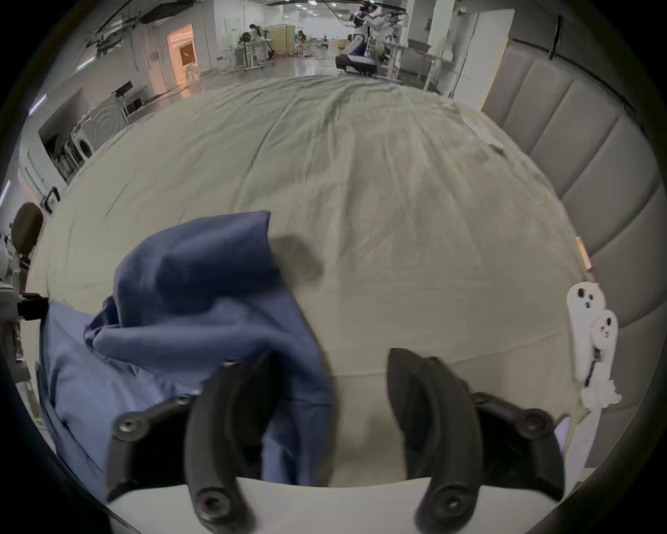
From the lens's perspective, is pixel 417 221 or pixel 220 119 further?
pixel 220 119

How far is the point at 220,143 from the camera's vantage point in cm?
20.6

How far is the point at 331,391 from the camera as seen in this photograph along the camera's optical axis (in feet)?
0.322

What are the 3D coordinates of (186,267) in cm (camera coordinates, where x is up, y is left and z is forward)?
(0.0, 9.8, 10.7)

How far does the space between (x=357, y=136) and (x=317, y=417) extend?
0.932 feet

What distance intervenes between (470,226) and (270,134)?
26.1cm

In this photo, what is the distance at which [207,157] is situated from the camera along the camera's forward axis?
0.190m

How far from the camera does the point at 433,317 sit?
0.121 metres

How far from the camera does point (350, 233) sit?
146 millimetres

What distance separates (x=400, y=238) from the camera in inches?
5.79

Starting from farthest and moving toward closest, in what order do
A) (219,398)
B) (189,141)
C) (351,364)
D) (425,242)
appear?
1. (189,141)
2. (425,242)
3. (351,364)
4. (219,398)

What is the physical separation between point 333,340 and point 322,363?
1.5 centimetres

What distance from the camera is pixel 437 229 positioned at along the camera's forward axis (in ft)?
0.505

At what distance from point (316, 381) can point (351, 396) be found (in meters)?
0.022

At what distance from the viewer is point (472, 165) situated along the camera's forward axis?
215 millimetres

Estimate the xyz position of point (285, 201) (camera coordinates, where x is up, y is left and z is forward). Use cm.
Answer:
(5.6, 4.1, 15.8)

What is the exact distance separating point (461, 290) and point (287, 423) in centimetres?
15.2

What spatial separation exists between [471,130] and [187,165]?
0.532m

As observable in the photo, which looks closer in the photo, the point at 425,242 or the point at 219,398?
the point at 219,398

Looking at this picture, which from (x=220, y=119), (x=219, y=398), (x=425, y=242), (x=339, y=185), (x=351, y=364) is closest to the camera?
(x=219, y=398)

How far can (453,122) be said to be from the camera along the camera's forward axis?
0.296 meters

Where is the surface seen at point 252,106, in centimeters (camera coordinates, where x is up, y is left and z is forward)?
(30.2, 15.3, 26.9)

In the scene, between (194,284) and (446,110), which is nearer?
(194,284)
